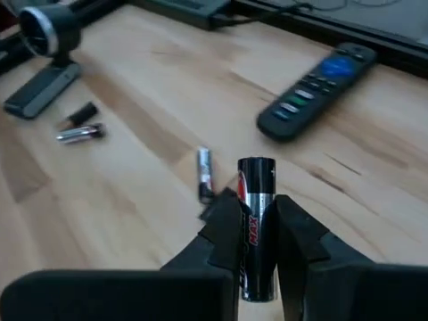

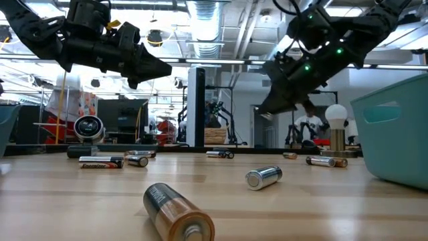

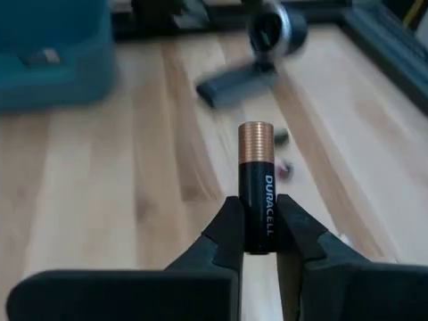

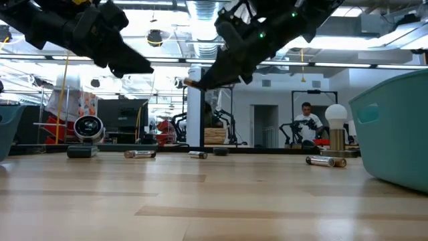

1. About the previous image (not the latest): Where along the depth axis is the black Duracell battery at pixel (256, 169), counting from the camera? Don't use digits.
Ten centimetres.
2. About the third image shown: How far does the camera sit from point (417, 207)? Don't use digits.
Twenty-seven centimetres.
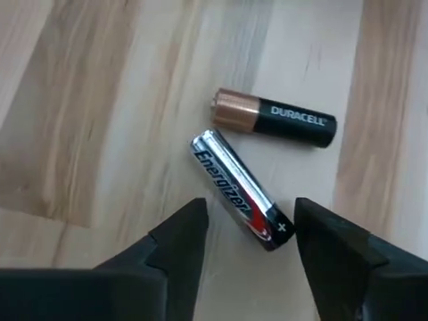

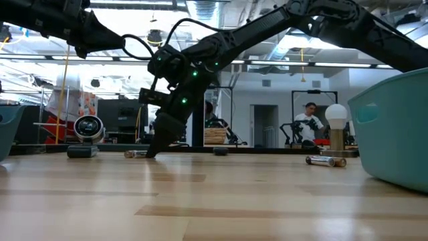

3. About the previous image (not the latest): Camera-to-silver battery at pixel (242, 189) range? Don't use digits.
Ten centimetres.
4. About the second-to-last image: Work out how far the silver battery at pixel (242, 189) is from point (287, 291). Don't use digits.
Four centimetres.
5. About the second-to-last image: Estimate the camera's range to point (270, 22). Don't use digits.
Thirteen centimetres.
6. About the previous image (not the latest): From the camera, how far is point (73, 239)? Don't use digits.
Ten centimetres.
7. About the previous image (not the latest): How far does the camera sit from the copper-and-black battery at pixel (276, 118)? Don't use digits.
Eleven centimetres.
